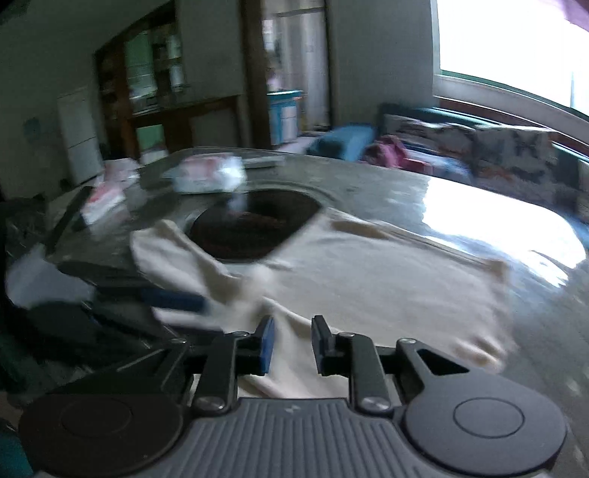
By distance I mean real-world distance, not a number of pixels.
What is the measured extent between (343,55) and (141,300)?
218.5cm

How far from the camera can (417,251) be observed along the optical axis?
1.094 ft

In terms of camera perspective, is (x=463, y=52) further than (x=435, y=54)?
Yes

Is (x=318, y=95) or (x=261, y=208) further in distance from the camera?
(x=318, y=95)

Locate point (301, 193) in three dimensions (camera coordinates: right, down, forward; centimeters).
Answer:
(1.3, -8.6, 51.6)

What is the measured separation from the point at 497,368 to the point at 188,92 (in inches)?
119.84

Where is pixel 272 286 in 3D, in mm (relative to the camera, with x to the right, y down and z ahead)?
(-23, 50, 289)

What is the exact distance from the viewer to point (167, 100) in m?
2.330

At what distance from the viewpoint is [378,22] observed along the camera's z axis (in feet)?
4.915

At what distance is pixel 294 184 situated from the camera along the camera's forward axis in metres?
0.556

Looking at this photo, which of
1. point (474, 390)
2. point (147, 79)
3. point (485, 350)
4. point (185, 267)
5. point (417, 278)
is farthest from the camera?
point (147, 79)

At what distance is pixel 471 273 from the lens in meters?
0.290

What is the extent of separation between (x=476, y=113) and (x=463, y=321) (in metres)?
2.215

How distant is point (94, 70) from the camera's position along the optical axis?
3218mm

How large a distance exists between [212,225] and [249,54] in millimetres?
2381

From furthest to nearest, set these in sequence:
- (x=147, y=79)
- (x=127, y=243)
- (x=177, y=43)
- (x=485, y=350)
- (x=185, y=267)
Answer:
(x=147, y=79) → (x=177, y=43) → (x=127, y=243) → (x=185, y=267) → (x=485, y=350)

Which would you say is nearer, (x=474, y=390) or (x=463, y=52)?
(x=474, y=390)

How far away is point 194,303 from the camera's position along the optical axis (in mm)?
205

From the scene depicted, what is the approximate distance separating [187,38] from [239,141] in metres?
1.376

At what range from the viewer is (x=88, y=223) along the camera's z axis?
46.3 cm

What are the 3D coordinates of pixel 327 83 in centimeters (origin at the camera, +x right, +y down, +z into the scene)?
(25.8, -124.5, 197.0)

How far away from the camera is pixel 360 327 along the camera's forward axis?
0.241 m

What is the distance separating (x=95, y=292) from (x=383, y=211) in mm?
408
